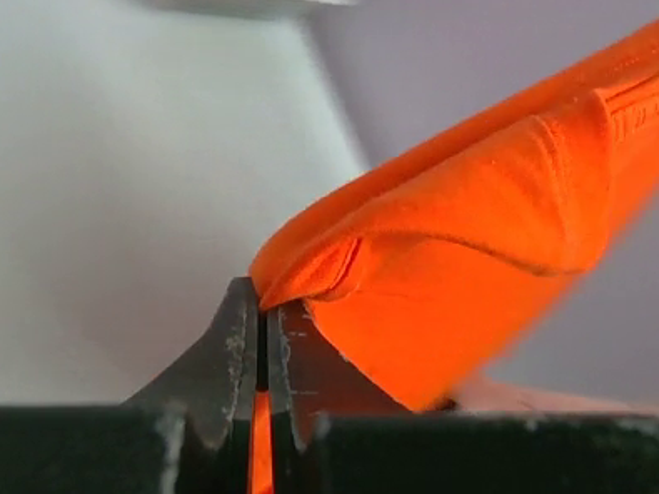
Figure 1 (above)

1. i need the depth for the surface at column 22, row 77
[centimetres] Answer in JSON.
{"answer_cm": 59.5}
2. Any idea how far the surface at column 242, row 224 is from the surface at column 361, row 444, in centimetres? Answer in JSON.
{"answer_cm": 72.0}
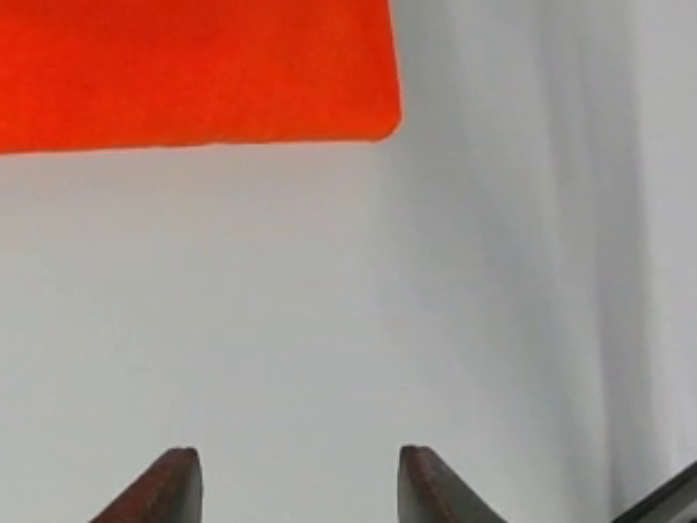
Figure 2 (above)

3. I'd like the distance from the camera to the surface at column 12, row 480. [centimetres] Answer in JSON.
{"answer_cm": 29.8}
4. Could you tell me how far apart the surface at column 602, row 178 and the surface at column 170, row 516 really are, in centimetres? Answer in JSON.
{"answer_cm": 52.4}
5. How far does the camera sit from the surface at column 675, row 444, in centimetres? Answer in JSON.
{"answer_cm": 67.4}
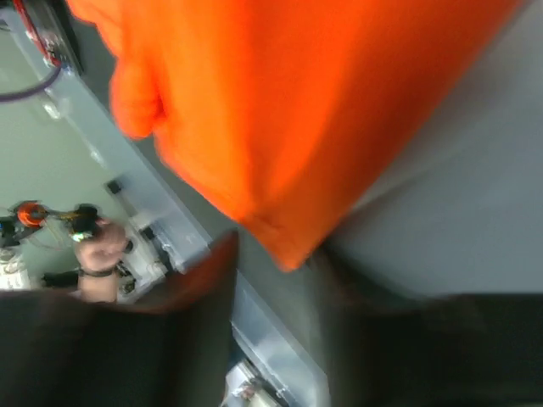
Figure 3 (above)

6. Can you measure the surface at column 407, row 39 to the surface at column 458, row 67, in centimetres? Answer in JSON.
{"answer_cm": 1.2}
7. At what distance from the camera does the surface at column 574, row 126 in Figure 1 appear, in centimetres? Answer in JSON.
{"answer_cm": 16.8}
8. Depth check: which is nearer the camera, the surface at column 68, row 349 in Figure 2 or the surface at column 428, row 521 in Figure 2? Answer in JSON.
{"answer": "surface at column 428, row 521 in Figure 2"}
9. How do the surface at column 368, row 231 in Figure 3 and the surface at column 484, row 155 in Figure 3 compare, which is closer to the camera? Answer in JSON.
{"answer": "surface at column 484, row 155 in Figure 3"}
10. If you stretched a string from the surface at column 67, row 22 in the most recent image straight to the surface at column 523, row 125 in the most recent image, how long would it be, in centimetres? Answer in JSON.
{"answer_cm": 31.4}
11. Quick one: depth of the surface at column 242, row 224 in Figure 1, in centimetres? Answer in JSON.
{"answer_cm": 74.6}
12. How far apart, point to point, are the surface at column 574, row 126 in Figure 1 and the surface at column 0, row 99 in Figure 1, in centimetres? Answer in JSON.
{"answer_cm": 55.3}
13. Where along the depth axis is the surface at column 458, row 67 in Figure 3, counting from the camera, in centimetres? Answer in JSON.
{"answer_cm": 6.6}
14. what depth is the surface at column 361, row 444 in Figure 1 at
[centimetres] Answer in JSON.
{"answer_cm": 3.4}
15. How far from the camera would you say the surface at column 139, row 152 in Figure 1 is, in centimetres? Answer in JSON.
{"answer_cm": 67.0}
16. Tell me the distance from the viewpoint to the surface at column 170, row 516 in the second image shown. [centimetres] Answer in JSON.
{"answer_cm": 11.0}
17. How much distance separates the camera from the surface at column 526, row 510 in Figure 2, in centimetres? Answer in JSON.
{"answer_cm": 53.0}
